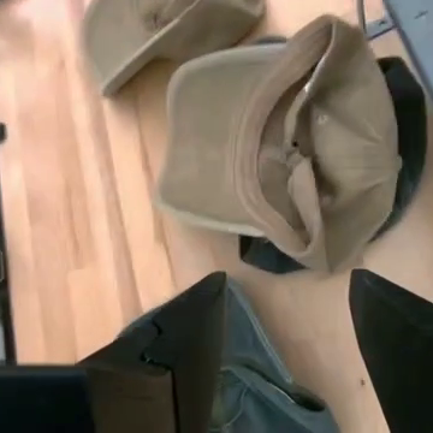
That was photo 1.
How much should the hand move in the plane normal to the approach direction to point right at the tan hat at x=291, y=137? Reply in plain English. Move 2.6 cm right and 0.4 cm up.
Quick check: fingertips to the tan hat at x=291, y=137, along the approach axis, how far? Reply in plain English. Estimated 24.5 cm.
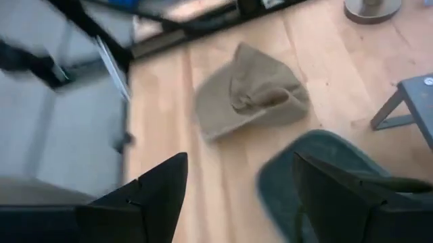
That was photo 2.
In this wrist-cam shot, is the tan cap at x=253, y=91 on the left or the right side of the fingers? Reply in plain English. It's right for the tan cap at x=253, y=91.
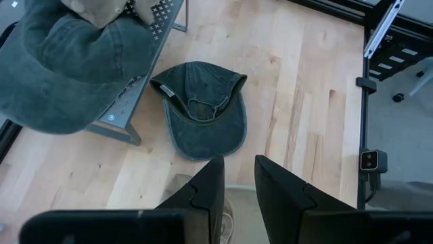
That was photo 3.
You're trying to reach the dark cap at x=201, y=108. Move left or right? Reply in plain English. Left, judging by the image.
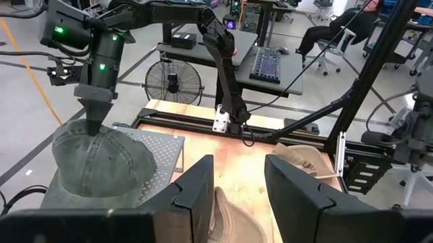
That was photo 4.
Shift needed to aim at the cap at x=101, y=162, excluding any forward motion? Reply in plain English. Jog 21.9 cm left and 14.2 cm down.
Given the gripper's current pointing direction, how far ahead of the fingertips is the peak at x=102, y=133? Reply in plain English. Roughly 28.8 cm ahead of the tips.
